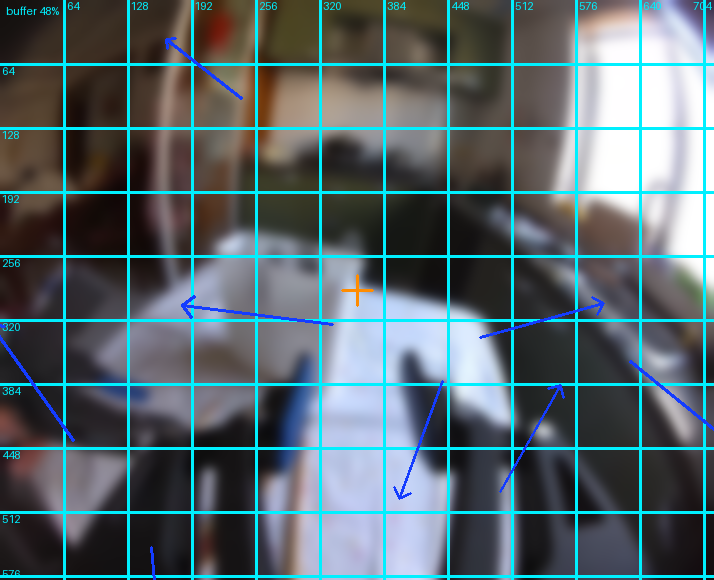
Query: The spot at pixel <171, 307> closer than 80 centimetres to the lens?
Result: Yes.
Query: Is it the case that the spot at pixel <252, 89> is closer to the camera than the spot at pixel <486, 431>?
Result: No.
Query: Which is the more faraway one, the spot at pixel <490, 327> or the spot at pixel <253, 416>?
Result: spot at pixel <490, 327>
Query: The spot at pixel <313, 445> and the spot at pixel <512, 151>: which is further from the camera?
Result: spot at pixel <512, 151>
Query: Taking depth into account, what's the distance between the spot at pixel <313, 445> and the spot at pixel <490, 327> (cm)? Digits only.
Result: 78.7
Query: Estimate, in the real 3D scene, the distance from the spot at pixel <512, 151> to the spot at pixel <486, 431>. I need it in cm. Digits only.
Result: 203.7
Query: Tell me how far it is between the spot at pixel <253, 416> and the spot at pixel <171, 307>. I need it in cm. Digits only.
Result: 42.5
